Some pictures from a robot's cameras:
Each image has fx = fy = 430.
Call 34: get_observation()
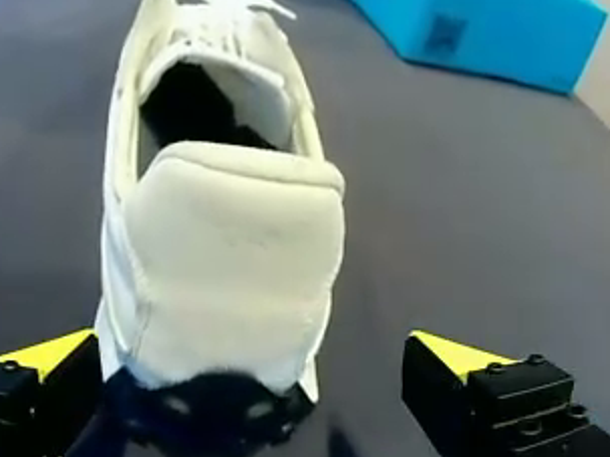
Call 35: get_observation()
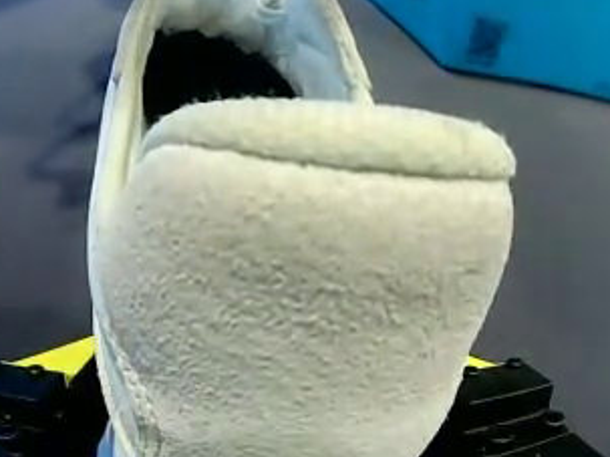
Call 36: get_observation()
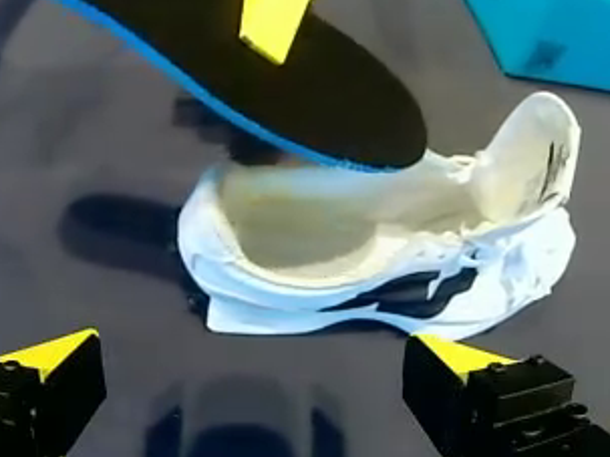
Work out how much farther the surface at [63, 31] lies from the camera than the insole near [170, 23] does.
The surface at [63, 31] sits 10.2 inches further back.
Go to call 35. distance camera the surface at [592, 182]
That's 11.0 inches.
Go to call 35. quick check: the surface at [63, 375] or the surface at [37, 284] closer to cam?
the surface at [63, 375]
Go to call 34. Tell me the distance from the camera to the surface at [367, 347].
It's roughly 7.6 inches from the lens.
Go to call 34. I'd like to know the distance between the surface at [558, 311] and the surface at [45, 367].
approx 10.6 inches
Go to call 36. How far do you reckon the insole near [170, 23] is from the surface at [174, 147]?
My estimate is 8.8 inches.
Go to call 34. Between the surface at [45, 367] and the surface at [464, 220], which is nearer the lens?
The surface at [45, 367], it seems.
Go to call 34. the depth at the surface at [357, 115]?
Close to 12.7 inches.
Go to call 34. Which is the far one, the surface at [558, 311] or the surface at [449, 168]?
The surface at [449, 168].
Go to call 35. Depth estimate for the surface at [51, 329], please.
I'd say 5.3 inches.
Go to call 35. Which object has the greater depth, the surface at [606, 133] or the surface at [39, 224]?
The more distant is the surface at [606, 133].
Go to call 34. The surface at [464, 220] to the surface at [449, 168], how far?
That's roughly 2.1 inches.
